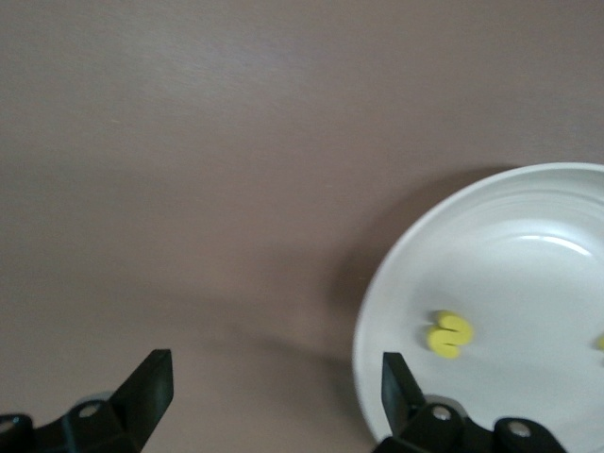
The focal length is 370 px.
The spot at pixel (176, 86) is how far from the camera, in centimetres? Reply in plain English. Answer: The spot at pixel (176, 86) has a depth from the camera of 20cm.
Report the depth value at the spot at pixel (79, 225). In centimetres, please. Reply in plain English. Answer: The spot at pixel (79, 225) appears at a camera distance of 22cm.
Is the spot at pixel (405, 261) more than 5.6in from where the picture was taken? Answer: Yep
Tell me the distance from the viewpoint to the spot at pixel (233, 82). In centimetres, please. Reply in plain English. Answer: Seen from the camera, the spot at pixel (233, 82) lies at a depth of 20cm.
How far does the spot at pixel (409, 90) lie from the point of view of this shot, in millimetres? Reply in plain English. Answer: The depth of the spot at pixel (409, 90) is 196mm.
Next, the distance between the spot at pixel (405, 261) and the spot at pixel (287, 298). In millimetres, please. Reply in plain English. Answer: The distance of the spot at pixel (405, 261) from the spot at pixel (287, 298) is about 72mm.
